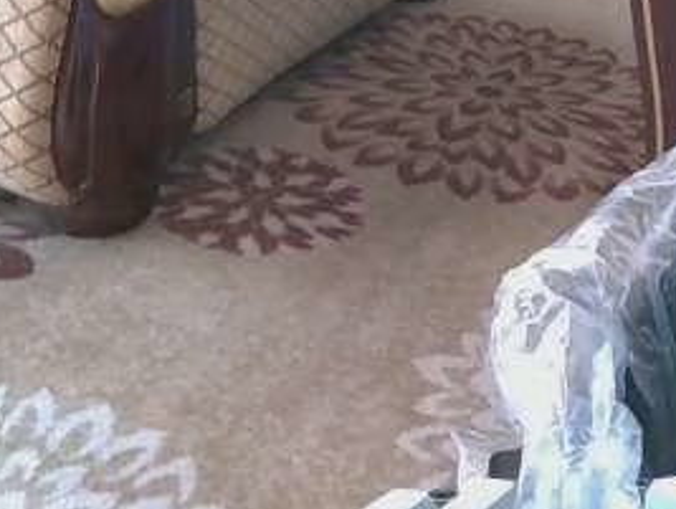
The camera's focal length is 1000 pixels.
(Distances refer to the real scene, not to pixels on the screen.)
I'm wondering how far the point at x=388, y=74 is from the point at x=279, y=117.
Answer: The segment joining the point at x=279, y=117 and the point at x=388, y=74 has a length of 0.20 metres.
Answer this for the image: the point at x=325, y=67 closer to the camera than the point at x=307, y=426?
Answer: nope
Guess how far the point at x=381, y=132 is from the lens.
Answer: By my estimate, the point at x=381, y=132 is 1.21 metres from the camera.
what depth is the point at x=388, y=74 at
Answer: Along the camera's viewing axis, the point at x=388, y=74 is 1.34 metres out.
How far is the point at x=170, y=130 from where the picture was taken?
Answer: The distance from the camera to the point at x=170, y=130 is 1.00 metres.
The point at x=170, y=130 and the point at x=325, y=67: distance?
Answer: A straight line from the point at x=170, y=130 to the point at x=325, y=67 would be 0.40 metres long.
Tell me the distance from the camera to the point at x=292, y=127.
Answer: In camera coordinates, the point at x=292, y=127 has a depth of 1.20 metres.
What's the distance to the point at x=279, y=117 from the camera position?
Answer: Seen from the camera, the point at x=279, y=117 lies at a depth of 1.22 metres.
